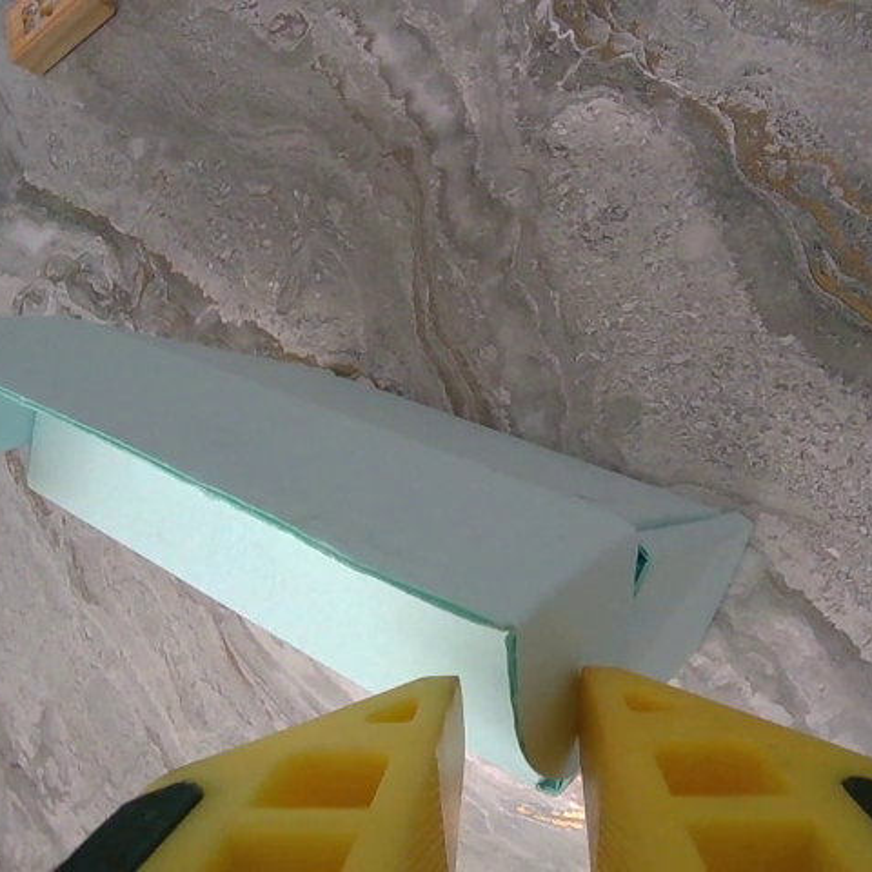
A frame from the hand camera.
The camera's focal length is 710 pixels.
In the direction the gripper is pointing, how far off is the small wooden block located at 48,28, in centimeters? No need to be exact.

The axial distance from the jaws to the small wooden block located at 48,28 is 32 centimeters.

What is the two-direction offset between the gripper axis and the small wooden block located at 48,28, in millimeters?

The sideways and vertical offset from the gripper's axis to the small wooden block located at 48,28 is 222 millimeters to the left and 105 millimeters up.

